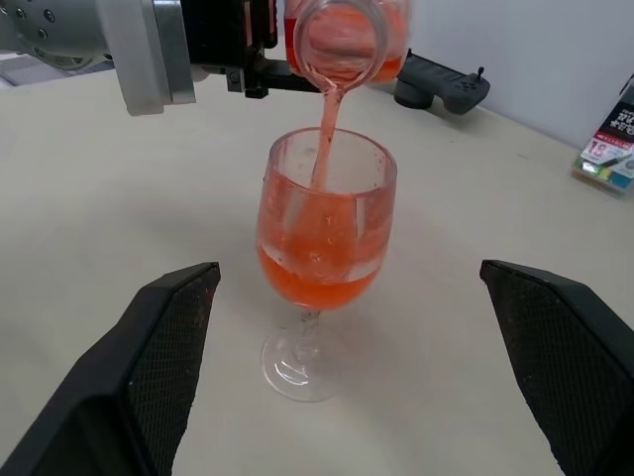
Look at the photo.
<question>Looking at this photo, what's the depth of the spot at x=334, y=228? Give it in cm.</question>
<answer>18.1</answer>
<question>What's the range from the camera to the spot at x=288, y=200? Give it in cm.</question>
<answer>17.9</answer>
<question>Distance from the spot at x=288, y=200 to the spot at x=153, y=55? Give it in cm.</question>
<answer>8.8</answer>
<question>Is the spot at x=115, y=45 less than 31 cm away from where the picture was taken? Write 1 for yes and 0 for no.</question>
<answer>1</answer>
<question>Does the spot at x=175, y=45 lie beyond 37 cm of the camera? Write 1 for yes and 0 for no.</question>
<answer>0</answer>
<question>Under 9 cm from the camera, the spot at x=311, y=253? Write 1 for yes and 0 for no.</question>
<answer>0</answer>
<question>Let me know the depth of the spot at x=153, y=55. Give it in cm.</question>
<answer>17.1</answer>
